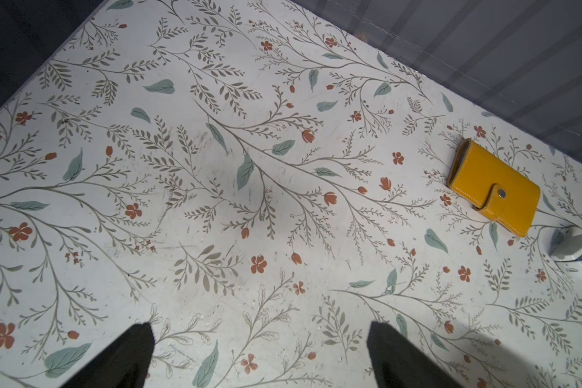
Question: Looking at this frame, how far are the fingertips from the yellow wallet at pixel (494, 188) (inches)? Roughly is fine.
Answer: 13 inches

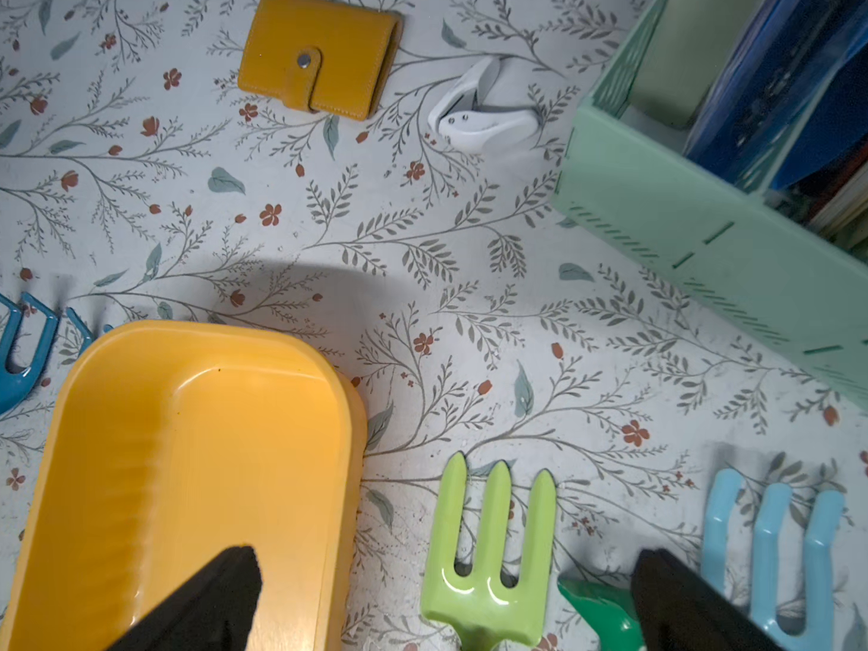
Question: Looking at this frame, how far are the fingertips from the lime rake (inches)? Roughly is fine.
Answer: 6 inches

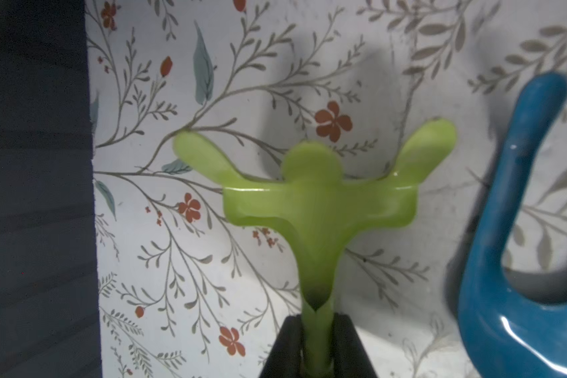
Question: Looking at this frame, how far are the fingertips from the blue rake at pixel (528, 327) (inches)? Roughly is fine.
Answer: 3 inches

